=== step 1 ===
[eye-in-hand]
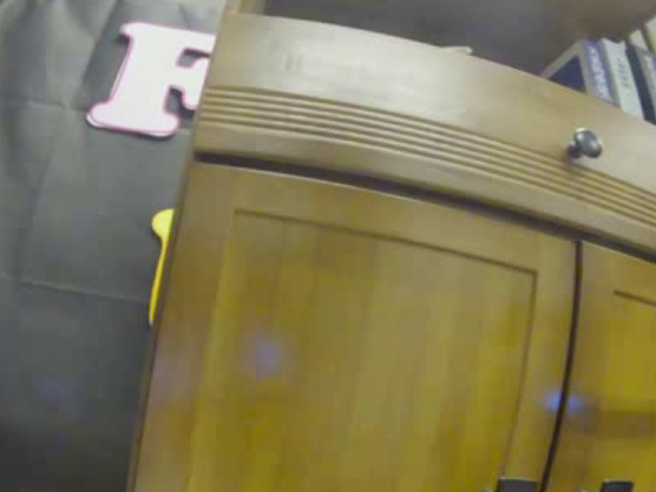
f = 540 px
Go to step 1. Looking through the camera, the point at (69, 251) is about 57 cm away.
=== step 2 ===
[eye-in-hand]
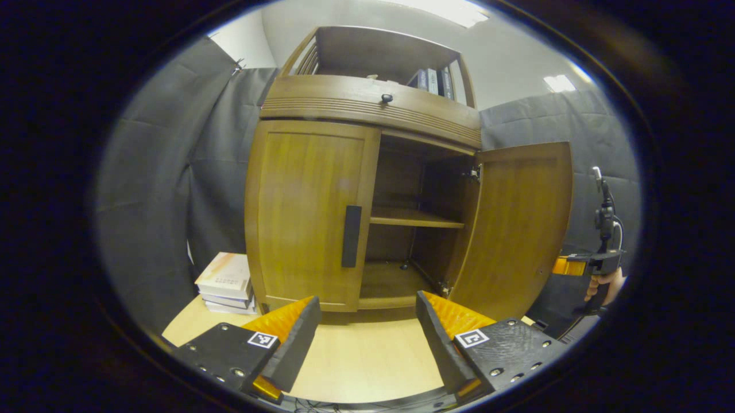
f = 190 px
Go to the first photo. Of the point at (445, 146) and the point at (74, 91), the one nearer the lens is the point at (445, 146).
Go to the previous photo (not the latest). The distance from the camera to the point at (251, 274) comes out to 14 cm.
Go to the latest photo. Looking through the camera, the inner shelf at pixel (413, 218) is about 50 cm away.
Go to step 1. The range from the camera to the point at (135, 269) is 57 cm.
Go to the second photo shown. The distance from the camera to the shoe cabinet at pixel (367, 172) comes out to 38 cm.
